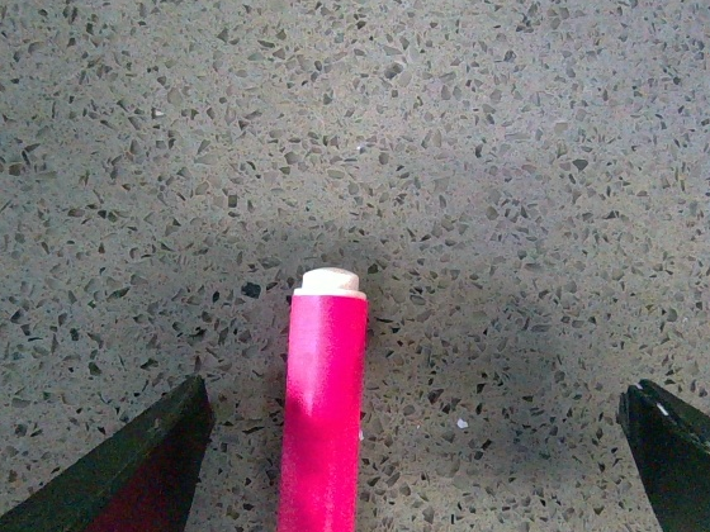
The camera depth at the spot at pixel (6, 240) is 10.3 centimetres.
The spot at pixel (12, 58) sits 10.7 centimetres from the camera.
The segment joining the spot at pixel (244, 123) and the spot at pixel (501, 435) has a length of 9.2 centimetres.
The distance from the camera to the spot at pixel (616, 488) comes out to 11.7 centimetres.
